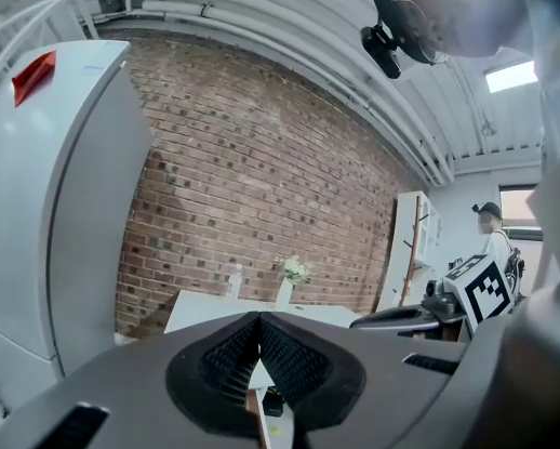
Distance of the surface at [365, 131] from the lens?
Looking through the camera, the surface at [365, 131] is about 150.6 cm away.
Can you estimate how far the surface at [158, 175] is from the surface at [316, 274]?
The real-world distance between the surface at [316, 274] and the surface at [158, 175] is approximately 118.6 cm.
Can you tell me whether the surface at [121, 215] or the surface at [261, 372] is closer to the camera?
Between the surface at [121, 215] and the surface at [261, 372], the one closer to the camera is the surface at [261, 372].
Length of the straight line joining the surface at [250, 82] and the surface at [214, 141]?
The surface at [250, 82] and the surface at [214, 141] sit about 55.9 cm from each other.
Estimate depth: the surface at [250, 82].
Measured from the camera, the surface at [250, 82] is 94.5 cm away.
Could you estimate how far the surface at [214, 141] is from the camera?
From the viewpoint of this photo, the surface at [214, 141] is 84.4 cm away.
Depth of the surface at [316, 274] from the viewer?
From the viewpoint of this photo, the surface at [316, 274] is 116.2 cm away.
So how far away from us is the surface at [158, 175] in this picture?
Seen from the camera, the surface at [158, 175] lies at a depth of 70.6 cm.
